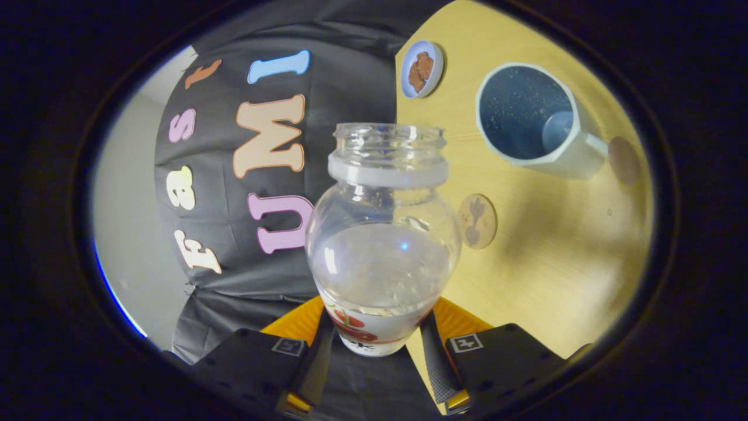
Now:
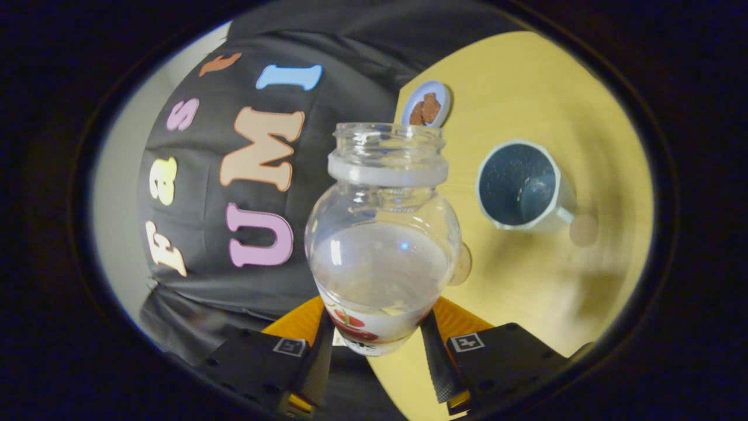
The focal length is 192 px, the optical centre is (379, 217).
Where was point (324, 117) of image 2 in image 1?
[325, 93]
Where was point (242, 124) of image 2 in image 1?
[244, 118]
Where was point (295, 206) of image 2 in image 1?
[314, 183]
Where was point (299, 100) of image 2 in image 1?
[295, 85]
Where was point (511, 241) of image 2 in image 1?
[538, 190]
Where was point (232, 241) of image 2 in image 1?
[259, 229]
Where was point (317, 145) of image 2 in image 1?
[324, 123]
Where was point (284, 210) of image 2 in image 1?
[304, 190]
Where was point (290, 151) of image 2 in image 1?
[297, 132]
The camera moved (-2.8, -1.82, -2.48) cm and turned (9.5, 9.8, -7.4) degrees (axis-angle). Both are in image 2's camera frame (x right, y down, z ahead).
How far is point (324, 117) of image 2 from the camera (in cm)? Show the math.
Same point in image 1: (325, 93)
Lens distortion: too large to triangulate
Depth by eye ≈ 63.0 cm
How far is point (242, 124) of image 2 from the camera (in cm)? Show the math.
Same point in image 1: (244, 118)
Lens distortion: too large to triangulate
Depth by eye ≈ 53.4 cm
